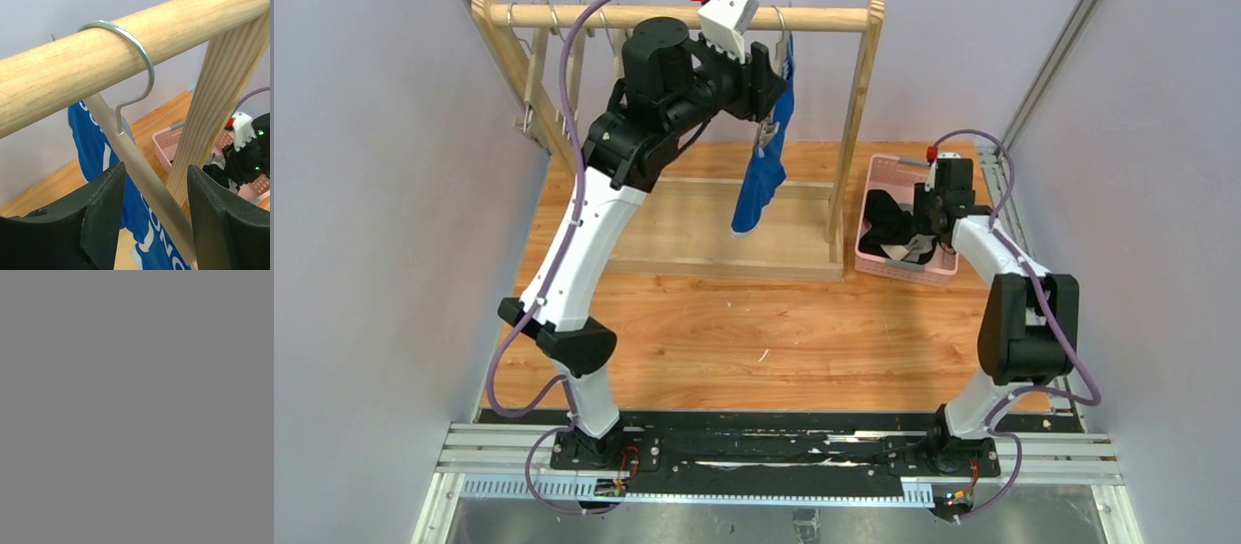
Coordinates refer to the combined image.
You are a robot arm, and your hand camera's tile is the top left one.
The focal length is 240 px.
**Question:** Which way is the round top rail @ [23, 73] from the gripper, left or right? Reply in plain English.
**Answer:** Left, as far as I can tell.

